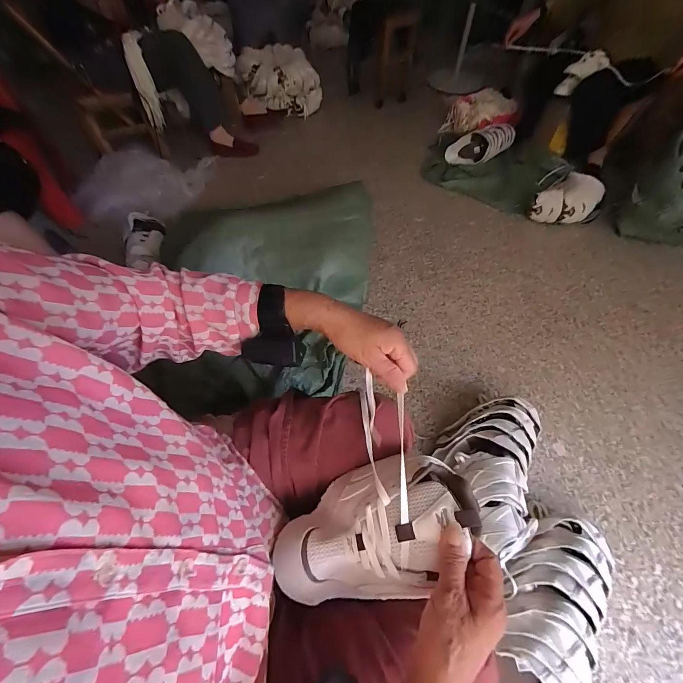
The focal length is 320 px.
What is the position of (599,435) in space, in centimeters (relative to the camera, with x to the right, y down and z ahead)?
(69.0, 25.1, 86.8)

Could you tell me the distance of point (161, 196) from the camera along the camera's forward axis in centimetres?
138.7

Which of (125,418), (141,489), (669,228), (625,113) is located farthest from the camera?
(625,113)

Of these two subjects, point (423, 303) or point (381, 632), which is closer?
point (381, 632)

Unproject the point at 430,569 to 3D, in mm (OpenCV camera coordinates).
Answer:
(87, 224, 320)

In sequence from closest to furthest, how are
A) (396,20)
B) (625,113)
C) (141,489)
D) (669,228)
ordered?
(141,489), (669,228), (625,113), (396,20)

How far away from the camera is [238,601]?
11.09 inches

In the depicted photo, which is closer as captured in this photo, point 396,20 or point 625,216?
point 625,216

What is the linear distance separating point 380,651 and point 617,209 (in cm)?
164.2

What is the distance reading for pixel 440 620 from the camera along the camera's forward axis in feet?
0.893

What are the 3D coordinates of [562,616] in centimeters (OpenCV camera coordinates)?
(37.7, 46.9, 55.4)

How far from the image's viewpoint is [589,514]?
0.759m

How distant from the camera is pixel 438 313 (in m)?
1.083

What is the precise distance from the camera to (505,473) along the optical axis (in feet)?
2.193

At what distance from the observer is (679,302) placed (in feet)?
3.671

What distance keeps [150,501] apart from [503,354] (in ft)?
3.291

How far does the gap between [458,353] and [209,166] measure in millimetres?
1258

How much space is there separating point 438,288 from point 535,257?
1.334 ft

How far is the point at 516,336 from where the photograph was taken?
40.94 inches

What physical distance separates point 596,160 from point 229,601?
199.9 centimetres

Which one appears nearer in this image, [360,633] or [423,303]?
[360,633]

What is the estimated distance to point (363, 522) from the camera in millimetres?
352

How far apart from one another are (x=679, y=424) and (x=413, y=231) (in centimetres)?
99.5
